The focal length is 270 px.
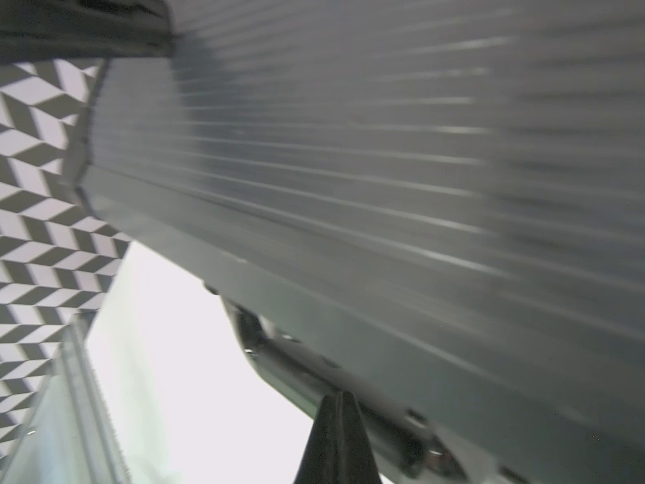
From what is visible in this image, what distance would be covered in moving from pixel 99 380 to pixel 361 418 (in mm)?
321

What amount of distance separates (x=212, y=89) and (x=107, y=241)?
287mm

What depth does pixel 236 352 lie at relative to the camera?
19.4 centimetres

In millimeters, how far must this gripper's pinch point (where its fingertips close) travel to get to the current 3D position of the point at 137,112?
140

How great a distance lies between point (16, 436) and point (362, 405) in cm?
47.4

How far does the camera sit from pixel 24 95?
0.684 feet

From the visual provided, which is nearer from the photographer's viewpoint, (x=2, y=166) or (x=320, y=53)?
(x=320, y=53)

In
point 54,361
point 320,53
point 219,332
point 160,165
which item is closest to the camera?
point 320,53

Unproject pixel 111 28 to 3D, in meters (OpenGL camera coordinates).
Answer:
(-0.076, 0.072, -0.095)

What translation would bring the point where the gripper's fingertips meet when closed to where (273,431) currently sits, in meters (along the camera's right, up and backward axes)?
(-0.031, -0.057, -0.072)

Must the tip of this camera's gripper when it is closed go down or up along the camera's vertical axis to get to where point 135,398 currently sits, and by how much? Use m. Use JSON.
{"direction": "down", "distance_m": 0.081}

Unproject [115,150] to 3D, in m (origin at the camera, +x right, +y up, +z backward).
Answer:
(-0.102, 0.042, -0.128)

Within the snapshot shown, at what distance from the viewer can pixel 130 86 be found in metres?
0.129

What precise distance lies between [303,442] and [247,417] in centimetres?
4.6

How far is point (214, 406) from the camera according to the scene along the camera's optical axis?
0.631ft

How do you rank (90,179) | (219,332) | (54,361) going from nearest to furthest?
(90,179) < (219,332) < (54,361)

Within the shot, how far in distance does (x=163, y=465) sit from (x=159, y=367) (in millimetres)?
68

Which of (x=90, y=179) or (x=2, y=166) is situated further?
(x=2, y=166)

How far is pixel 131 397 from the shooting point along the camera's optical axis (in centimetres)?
23.9

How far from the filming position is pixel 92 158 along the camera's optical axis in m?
0.141

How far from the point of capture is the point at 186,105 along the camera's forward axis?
100 millimetres

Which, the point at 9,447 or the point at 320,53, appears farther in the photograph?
the point at 9,447

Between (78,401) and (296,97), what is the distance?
0.373 m

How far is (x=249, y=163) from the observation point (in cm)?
8.1

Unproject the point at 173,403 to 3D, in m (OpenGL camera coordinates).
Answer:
(-0.121, -0.123, -0.211)

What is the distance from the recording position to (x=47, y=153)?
231mm

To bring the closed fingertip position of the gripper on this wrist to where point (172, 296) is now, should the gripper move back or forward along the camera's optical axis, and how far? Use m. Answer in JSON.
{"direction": "forward", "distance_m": 0.149}
